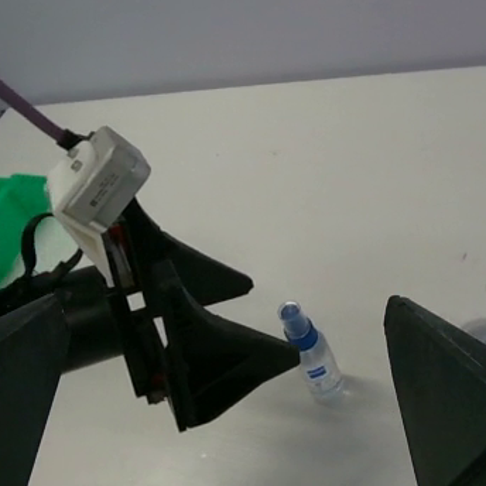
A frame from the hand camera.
In the pointing direction, the distance still to close between the jaws and the blue-capped bottle is 5 inches.
Aligning the TCP with the blue-capped bottle requires a shift to the right.
